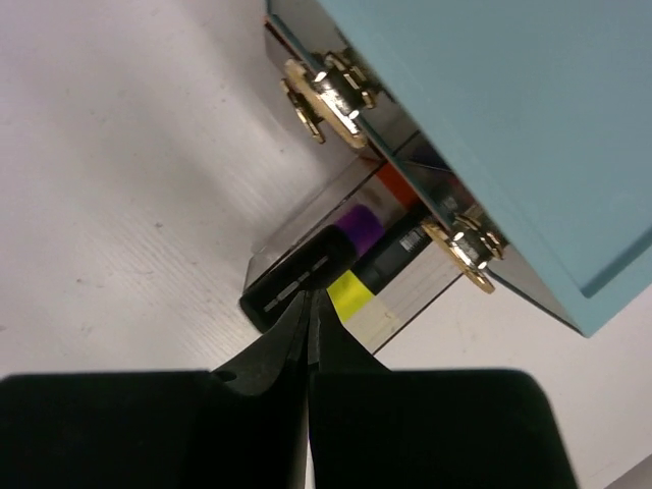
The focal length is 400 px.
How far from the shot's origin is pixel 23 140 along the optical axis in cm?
23.0

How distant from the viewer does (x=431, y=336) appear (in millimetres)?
304

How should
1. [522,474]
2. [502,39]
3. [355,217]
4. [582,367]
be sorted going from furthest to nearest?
1. [582,367]
2. [355,217]
3. [502,39]
4. [522,474]

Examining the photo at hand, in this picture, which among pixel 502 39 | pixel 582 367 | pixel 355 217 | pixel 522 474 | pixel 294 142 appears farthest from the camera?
pixel 582 367

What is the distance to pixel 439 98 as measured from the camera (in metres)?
0.114

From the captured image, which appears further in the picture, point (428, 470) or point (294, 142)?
point (294, 142)

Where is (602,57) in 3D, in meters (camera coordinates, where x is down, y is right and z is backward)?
(-0.056, 0.082, -0.118)

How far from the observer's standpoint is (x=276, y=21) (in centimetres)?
15.8

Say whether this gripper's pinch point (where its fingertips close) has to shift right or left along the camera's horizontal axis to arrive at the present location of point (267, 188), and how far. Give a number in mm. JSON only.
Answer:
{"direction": "left", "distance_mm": 33}

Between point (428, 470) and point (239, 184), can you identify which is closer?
point (428, 470)

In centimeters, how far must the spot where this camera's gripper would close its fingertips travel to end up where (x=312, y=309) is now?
2.7

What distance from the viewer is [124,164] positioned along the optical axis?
0.242 metres

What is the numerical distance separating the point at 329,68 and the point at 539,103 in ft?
0.219

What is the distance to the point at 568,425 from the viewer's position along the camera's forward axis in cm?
34.8

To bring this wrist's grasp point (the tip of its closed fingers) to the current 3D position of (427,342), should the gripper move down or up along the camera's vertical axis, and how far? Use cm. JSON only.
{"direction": "down", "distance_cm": 5.3}

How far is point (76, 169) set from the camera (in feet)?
0.783

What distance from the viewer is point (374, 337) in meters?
0.236

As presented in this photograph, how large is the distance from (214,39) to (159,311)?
0.571 ft

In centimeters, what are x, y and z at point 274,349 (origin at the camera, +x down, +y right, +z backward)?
(2.3, -1.2, -9.0)

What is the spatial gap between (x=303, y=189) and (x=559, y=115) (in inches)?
6.49

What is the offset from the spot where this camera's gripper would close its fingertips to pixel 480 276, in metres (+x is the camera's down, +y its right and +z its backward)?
(-0.008, 0.066, -0.012)

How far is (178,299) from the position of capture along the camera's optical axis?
26.8 cm

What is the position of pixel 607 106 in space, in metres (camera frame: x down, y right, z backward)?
(-0.043, 0.086, -0.123)

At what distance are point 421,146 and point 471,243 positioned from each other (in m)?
0.050

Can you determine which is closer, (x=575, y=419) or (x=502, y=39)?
(x=502, y=39)

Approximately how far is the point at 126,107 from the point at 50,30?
0.053 metres

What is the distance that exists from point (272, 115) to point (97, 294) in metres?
0.162
